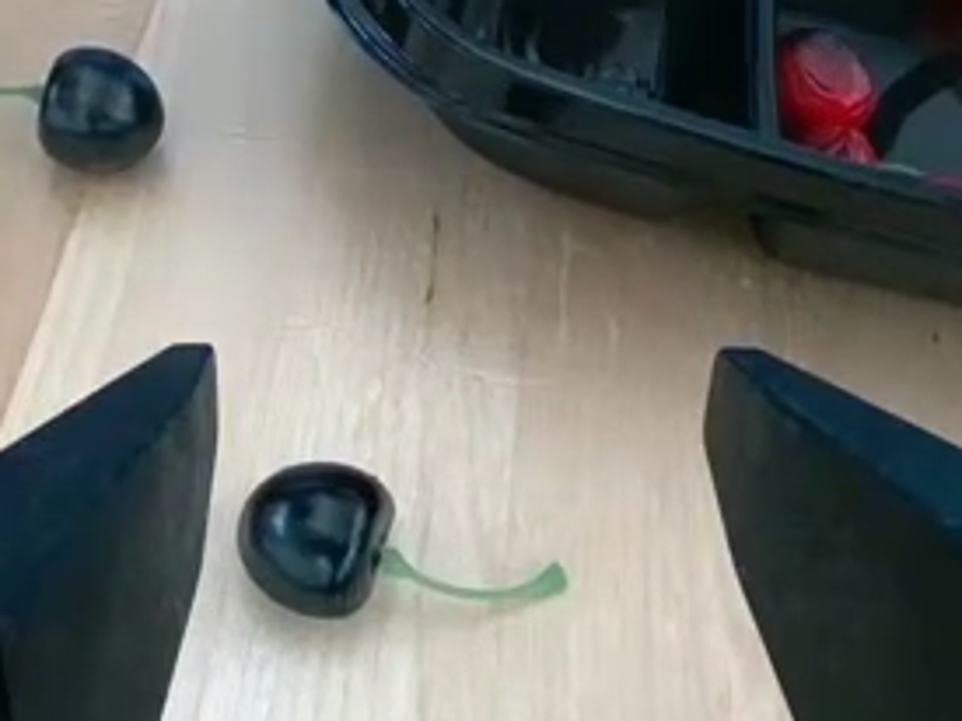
Input: Any idea how wide the dark round fruit seen at 96,99 is?
(1) 0.052 meters (2) 0.024 meters
Output: 2
Input: Can you see whether the dark round fruit seen at 96,99 or the green stem seen at 547,586 is farther from the camera?
(1) the green stem (2) the dark round fruit
Output: 2
